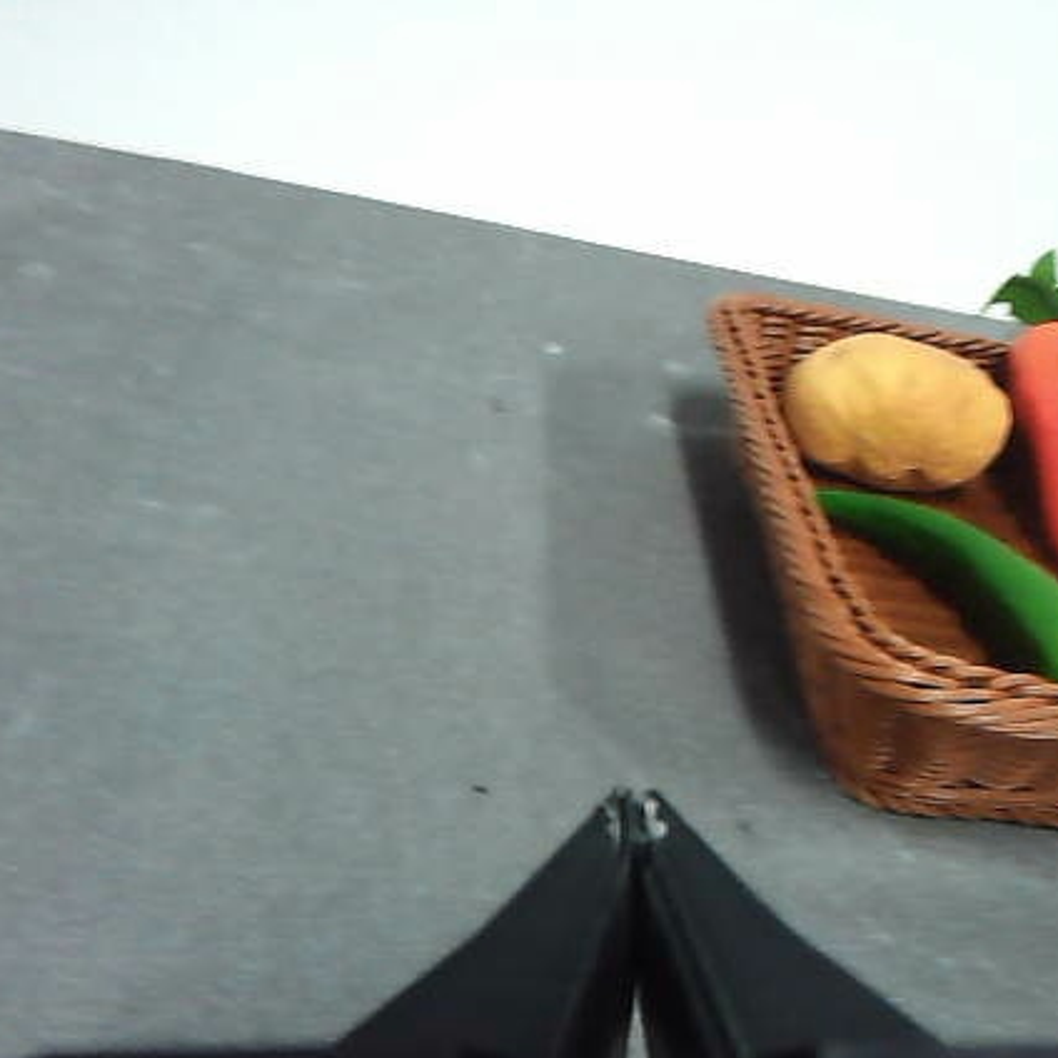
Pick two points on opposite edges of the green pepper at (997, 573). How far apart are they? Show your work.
True size ~ 2.7 cm
Edge pixels: (963, 612), (1016, 552)
Apparent size = sqrt((1016 - 963)**2 + (612 - 552)**2) = 80 px
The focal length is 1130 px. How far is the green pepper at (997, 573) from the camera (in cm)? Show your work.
Depth = focal length * true size / apparent size = 1130 * 2.7 / 80 = 38.1 cm
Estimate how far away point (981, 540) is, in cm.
40.1
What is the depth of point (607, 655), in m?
0.36
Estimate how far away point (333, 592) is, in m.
0.36
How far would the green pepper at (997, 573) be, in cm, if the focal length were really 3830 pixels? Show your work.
Depth = focal length * true size / apparent size = 3830 * 2.7 / 80 = 129.3 cm
